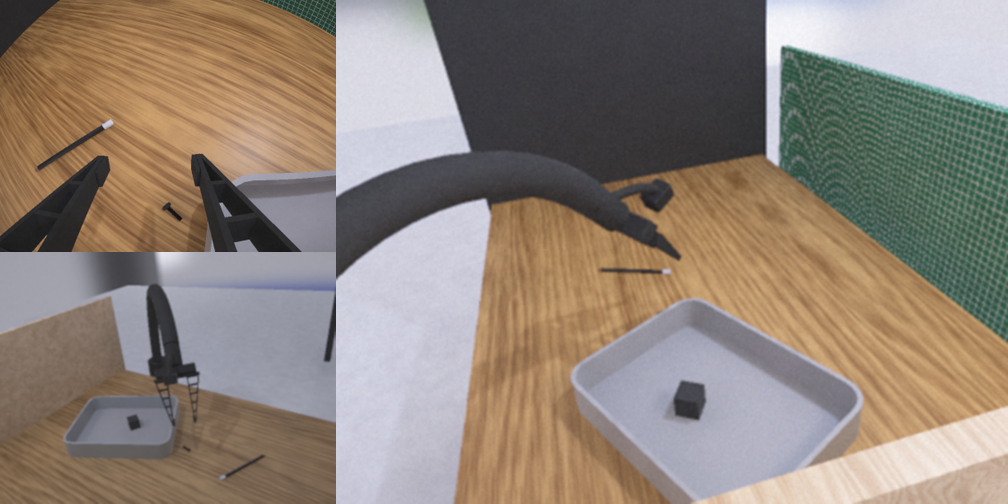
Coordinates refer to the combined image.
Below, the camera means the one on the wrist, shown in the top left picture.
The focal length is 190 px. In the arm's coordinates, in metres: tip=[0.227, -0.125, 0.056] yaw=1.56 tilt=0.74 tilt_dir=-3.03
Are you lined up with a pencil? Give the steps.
Pencil: pixel (75, 144)
Where the gripper would land if it went straight down: (170, 182)
Gap right in the picture ≈ -0.125 m
Gap up in the picture ≈ 0.049 m
Picture right, in the arm's axes = (cos(yaw), sin(yaw)) = (cos(1.56), sin(1.56)) = (0.011, 1.000)
Picture up, in the arm's axes = (-sin(yaw), cos(yaw)) = (-1.000, 0.011)
Move = gap right × picture right + gap up × picture up = -0.125 × (0.011, 1.000) + 0.049 × (-1.000, 0.011) = (-0.050, -0.124) m
Target = tip + move = (0.227, -0.125) + (-0.050, -0.124) = (0.177, -0.249) m
Length of the move = √((-0.050)² + (-0.124)²) = 0.134 m
Lined up (within 0.02 m)? 0.134 ≥ 0.02, so no
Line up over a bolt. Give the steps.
Bolt: pixel (172, 212)
Where the gripper would land if it went straight down: (170, 182)
Gap right in the picture ≈ 0.002 m
Gap up in the picture ≈ -0.033 m
Picture right, in the arm's axes = (cos(yaw), sin(yaw)) = (cos(1.56), sin(1.56)) = (0.011, 1.000)
Picture up, in the arm's axes = (-sin(yaw), cos(yaw)) = (-1.000, 0.011)
Move = gap right × picture right + gap up × picture up = 0.002 × (0.011, 1.000) + (-0.033) × (-1.000, 0.011) = (0.033, 0.002) m
Target = tip + move = (0.227, -0.125) + (0.033, 0.002) = (0.260, -0.123) m
Length of the move = √(0.033² + 0.002²) = 0.033 m
Lined up before moving (within 0.02 m)? 0.033 ≥ 0.02, so no
